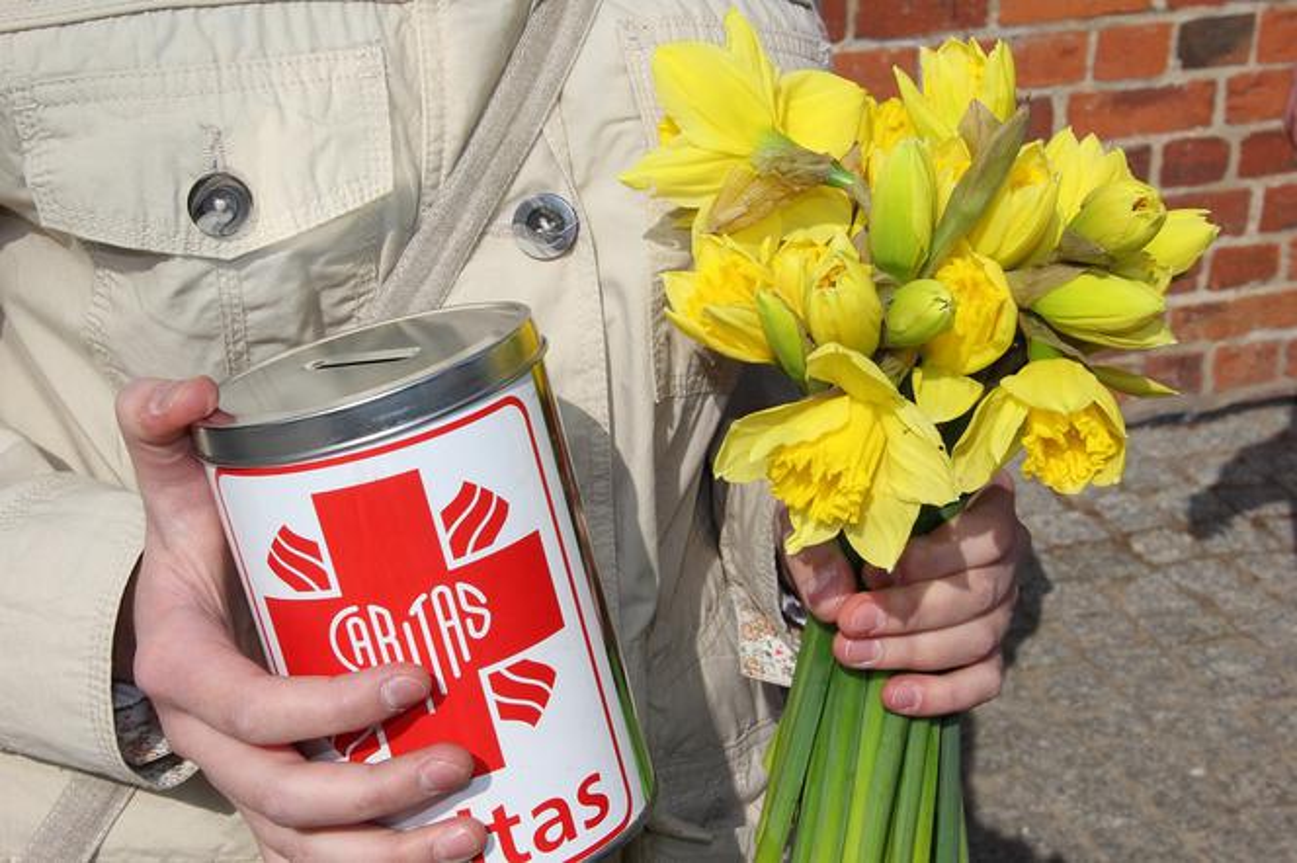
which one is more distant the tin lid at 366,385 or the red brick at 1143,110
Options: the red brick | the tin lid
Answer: the red brick
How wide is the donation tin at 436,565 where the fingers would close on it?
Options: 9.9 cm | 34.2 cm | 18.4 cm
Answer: 9.9 cm
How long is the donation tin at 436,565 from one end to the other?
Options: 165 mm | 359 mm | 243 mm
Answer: 165 mm
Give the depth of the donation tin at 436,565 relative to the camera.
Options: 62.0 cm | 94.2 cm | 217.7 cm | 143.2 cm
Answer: 62.0 cm
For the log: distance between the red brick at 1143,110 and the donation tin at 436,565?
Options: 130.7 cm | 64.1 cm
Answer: 130.7 cm
